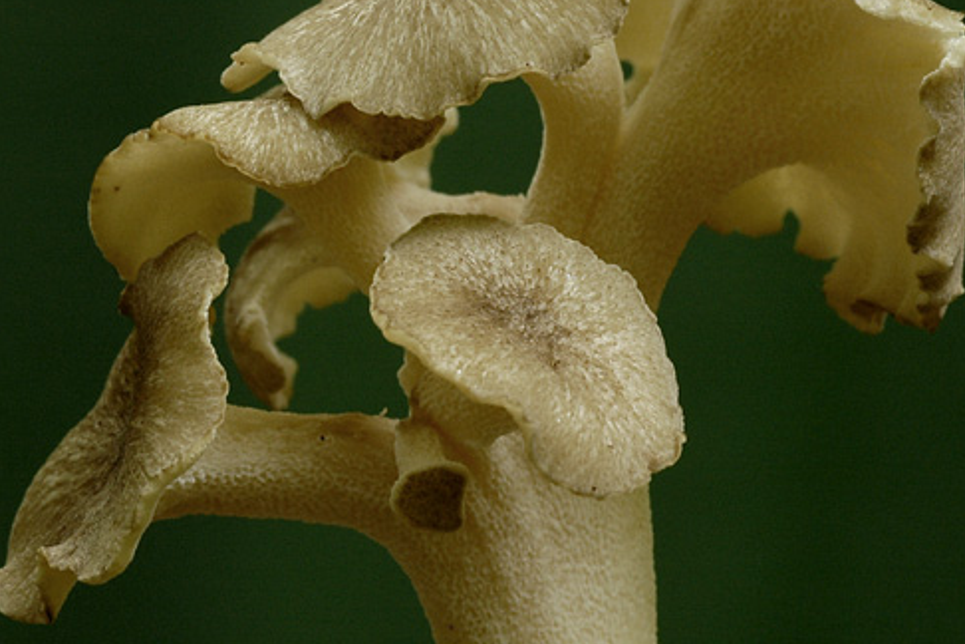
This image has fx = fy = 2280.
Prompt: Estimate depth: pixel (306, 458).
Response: 8.0in

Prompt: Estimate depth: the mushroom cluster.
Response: 7.2in

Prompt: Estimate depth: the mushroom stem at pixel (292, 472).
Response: 8.0in

